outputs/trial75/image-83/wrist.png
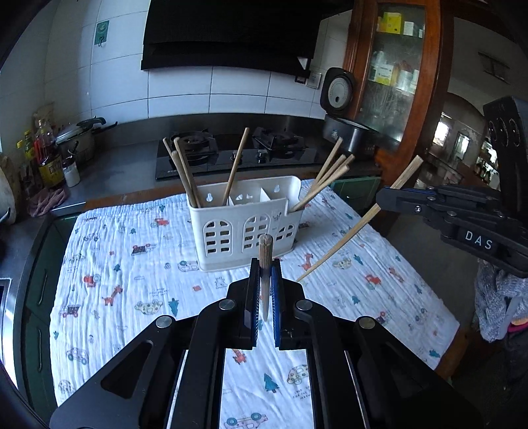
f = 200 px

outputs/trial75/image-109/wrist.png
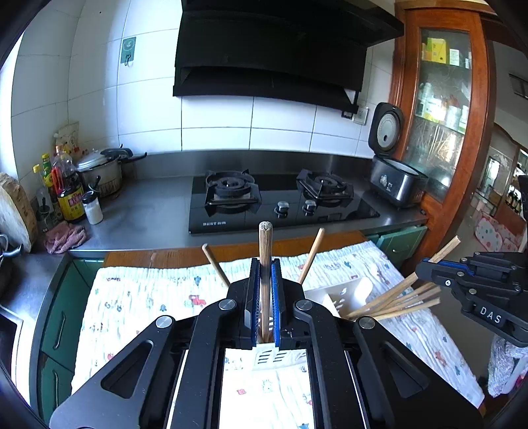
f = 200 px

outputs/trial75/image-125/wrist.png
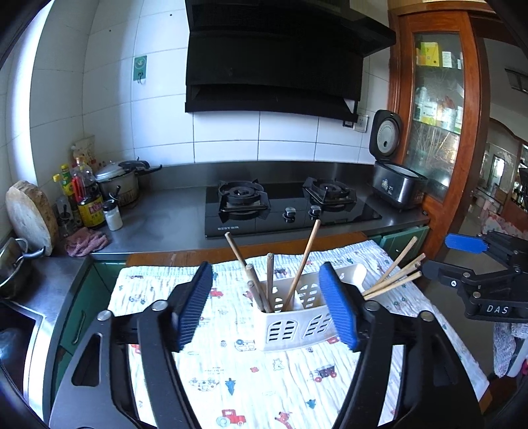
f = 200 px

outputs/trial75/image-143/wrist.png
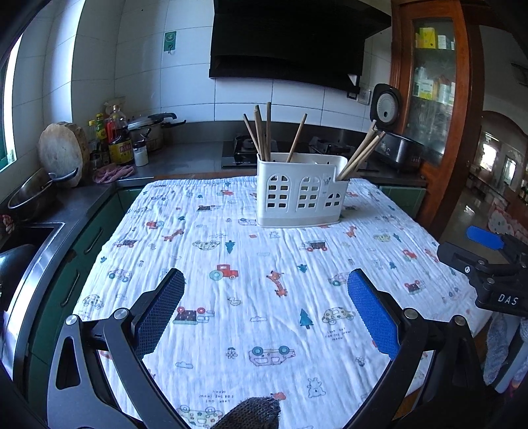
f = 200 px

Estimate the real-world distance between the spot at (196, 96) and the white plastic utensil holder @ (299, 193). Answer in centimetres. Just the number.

97.3

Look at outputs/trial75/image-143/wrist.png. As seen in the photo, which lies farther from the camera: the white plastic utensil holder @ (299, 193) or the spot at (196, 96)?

spot at (196, 96)

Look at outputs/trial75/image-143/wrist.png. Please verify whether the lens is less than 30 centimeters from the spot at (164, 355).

Yes.

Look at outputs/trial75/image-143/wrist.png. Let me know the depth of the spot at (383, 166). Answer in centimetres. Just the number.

98.6

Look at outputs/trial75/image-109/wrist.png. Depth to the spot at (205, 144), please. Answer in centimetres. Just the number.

89.6

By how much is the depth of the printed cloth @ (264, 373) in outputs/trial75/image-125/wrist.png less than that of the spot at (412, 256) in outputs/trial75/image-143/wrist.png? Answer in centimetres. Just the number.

8.5

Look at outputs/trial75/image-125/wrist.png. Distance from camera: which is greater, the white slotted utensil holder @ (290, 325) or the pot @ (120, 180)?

pot

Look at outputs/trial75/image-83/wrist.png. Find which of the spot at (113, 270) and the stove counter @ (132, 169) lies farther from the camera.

stove counter @ (132, 169)

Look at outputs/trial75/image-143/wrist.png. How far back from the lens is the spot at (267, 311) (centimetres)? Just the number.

25.9

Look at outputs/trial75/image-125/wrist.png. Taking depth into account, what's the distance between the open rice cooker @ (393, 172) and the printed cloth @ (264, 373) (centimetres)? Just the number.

99.9

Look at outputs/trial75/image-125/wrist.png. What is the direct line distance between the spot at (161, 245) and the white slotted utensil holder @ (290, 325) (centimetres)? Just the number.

48.5

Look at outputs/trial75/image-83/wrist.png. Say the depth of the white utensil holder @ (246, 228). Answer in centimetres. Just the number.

31.3

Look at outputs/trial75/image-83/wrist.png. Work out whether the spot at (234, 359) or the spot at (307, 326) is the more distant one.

spot at (234, 359)

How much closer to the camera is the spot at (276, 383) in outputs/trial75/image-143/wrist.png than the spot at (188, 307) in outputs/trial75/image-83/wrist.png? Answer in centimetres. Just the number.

11.2

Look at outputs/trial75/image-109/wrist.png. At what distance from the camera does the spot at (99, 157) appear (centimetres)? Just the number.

59.0

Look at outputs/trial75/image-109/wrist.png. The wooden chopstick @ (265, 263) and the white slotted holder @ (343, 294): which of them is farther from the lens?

white slotted holder

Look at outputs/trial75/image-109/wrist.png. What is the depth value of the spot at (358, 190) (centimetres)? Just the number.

97.1

